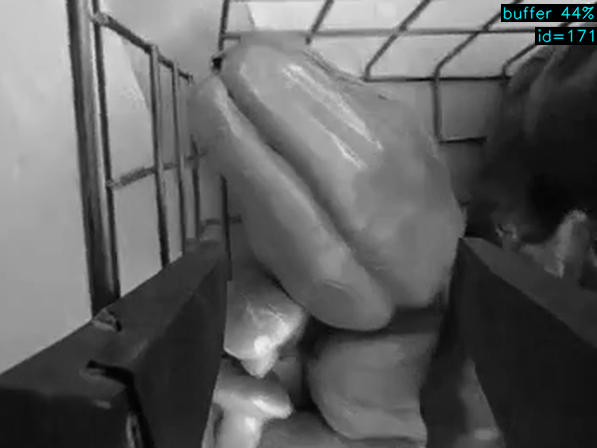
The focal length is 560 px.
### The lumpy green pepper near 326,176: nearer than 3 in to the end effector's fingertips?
Yes.

